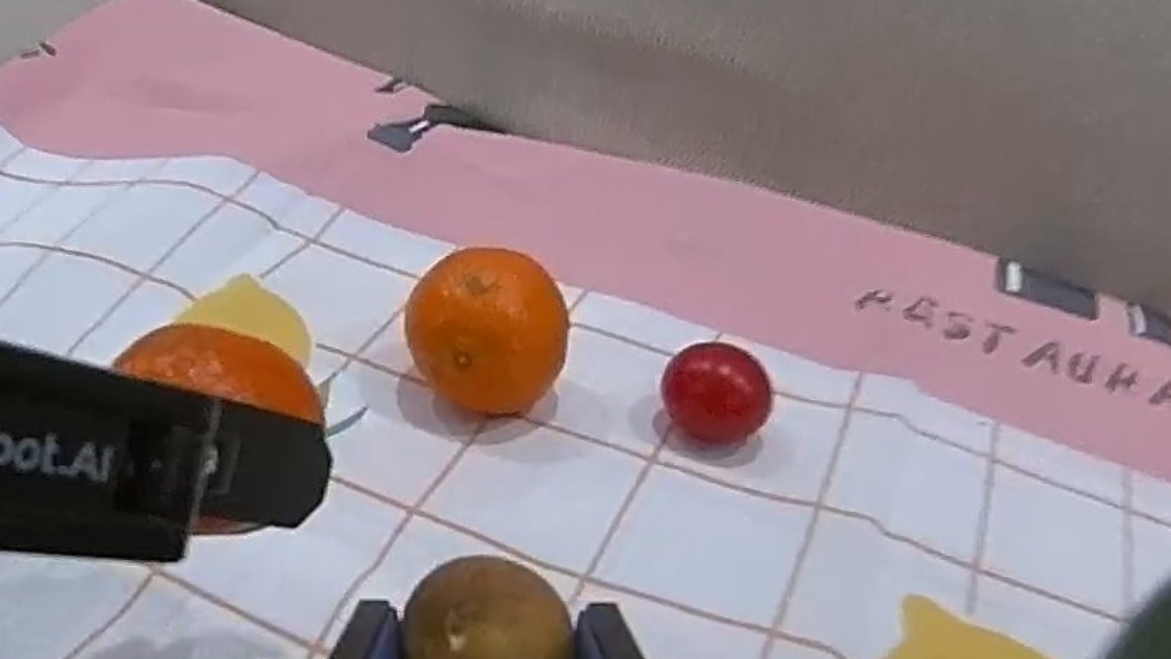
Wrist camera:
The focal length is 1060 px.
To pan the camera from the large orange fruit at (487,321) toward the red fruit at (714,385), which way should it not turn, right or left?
left
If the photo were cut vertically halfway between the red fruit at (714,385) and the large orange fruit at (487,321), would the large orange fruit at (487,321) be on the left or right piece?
left
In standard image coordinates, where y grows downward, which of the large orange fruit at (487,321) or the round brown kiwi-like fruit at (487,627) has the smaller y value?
the large orange fruit
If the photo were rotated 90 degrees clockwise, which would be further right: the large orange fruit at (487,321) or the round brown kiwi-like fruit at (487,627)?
the large orange fruit
